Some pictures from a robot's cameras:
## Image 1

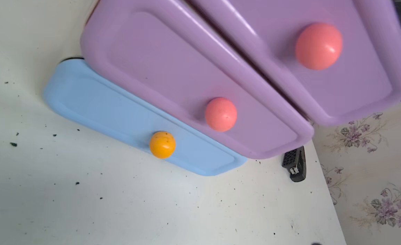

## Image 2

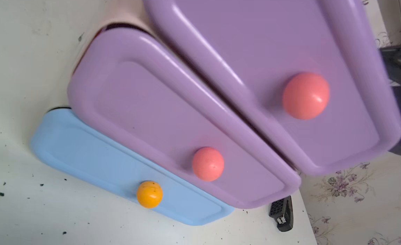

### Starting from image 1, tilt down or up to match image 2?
up

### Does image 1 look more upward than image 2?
no

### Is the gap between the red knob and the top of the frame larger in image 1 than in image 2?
no

